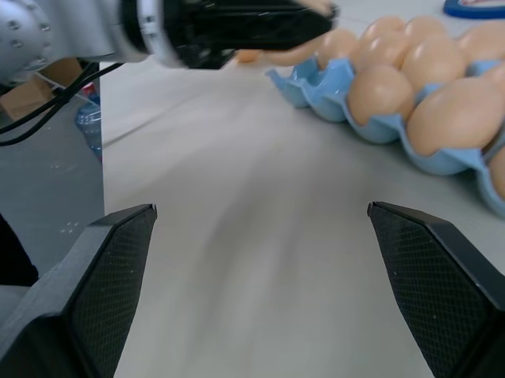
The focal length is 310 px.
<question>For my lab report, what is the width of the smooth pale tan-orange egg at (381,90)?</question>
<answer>1.6 in.</answer>
